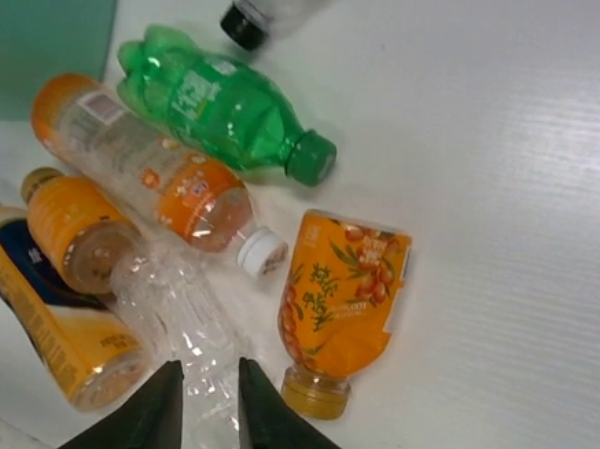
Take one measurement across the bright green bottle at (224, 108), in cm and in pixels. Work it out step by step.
Actual size ≈ 5.7 cm
Edge pixels: (203, 150), (247, 66)
Size in pixels = √((247 - 203)² + (150 - 66)²) = 95 px
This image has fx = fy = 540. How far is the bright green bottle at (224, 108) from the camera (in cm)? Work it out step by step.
Depth = focal length · actual size / size in pixels = 540 · 5.7 / 95 = 32.4 cm
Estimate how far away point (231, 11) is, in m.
0.35
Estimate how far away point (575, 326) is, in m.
0.28
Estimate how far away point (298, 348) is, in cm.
30.2
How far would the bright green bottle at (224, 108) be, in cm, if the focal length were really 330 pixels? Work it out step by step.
Depth = focal length · actual size / size in pixels = 330 · 5.7 / 95 = 19.8 cm
